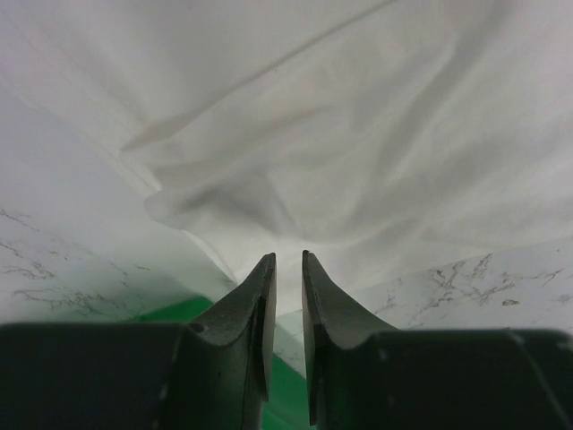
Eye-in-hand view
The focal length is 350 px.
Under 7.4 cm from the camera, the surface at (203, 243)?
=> No
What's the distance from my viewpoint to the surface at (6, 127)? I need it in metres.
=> Approx. 0.135 m
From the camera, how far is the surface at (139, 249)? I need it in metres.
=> Approx. 0.183 m
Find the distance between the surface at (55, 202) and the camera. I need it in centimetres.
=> Approx. 16.2 cm
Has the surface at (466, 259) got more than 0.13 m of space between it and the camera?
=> Yes
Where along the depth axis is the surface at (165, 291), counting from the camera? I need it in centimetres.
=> Approx. 20.9 cm
